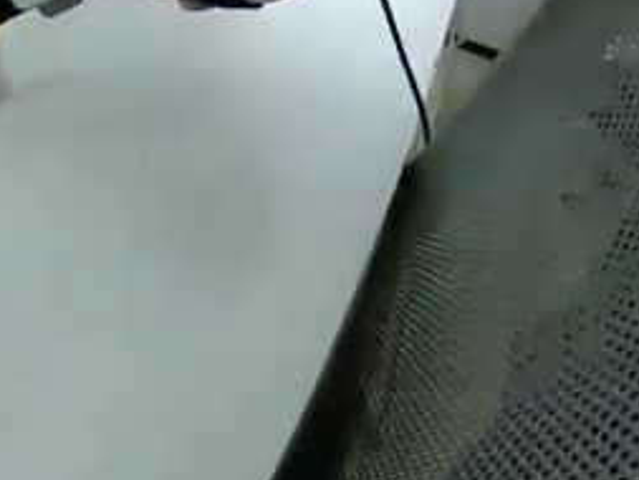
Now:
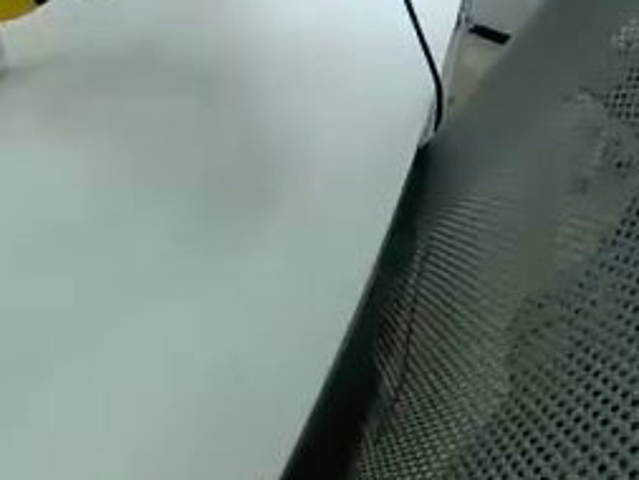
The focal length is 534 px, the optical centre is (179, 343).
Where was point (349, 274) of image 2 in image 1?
[334, 288]
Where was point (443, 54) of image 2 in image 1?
[430, 71]
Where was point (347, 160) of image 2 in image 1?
[332, 177]
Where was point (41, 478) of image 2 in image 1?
out of view
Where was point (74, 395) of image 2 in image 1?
[65, 406]
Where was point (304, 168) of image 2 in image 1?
[290, 184]
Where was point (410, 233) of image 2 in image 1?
[394, 248]
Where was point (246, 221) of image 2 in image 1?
[233, 236]
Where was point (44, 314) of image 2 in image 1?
[35, 327]
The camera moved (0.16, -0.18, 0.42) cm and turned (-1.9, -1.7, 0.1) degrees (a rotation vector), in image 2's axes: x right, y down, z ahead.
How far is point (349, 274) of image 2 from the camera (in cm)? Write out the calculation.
Same point in image 1: (334, 288)
Lens distortion: too large to triangulate
Depth by eye ≈ 20.1 cm
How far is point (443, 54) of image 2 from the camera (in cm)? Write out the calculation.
Same point in image 1: (430, 71)
Lens distortion: too large to triangulate
Depth by eye ≈ 29.5 cm
